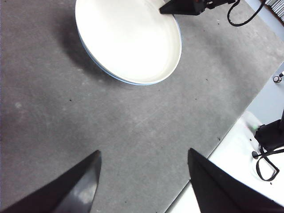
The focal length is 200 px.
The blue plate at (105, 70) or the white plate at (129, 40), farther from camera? The white plate
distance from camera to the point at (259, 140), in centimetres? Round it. Approximately 51 centimetres
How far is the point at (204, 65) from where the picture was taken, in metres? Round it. Approximately 0.56 metres
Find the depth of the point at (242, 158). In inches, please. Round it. Approximately 18 inches
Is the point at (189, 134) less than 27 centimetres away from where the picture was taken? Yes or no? No
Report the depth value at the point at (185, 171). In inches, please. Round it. Approximately 16 inches
